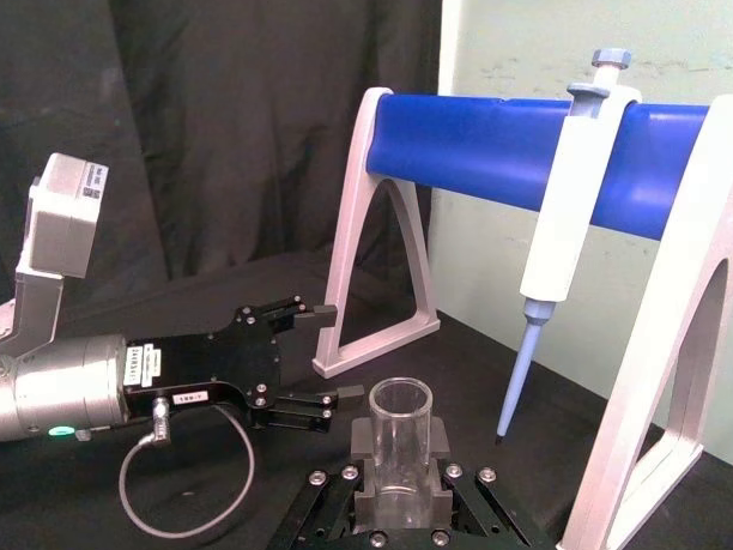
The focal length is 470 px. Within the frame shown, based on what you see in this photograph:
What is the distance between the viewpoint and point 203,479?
0.369 meters

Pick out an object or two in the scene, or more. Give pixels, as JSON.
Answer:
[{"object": "test tube", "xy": [399, 436]}]

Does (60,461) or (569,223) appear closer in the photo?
(569,223)

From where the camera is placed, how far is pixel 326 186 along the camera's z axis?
813mm

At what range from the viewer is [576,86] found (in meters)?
0.242

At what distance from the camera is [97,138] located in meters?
0.606

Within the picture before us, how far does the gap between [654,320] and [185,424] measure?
38.1cm

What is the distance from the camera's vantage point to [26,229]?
0.658 feet

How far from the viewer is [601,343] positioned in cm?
77.6

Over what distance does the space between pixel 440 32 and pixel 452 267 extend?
0.457 meters

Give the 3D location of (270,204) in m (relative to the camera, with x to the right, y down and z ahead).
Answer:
(-0.157, -0.115, 0.771)

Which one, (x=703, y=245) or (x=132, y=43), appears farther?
(x=132, y=43)

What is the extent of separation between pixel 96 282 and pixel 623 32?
0.799m

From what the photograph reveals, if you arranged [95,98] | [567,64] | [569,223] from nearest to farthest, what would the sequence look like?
[569,223] < [95,98] < [567,64]

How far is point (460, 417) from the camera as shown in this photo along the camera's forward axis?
1.455 ft

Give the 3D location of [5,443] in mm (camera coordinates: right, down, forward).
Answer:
(-318, 149, 407)

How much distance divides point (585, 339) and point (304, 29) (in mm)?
669

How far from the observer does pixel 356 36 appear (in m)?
0.737
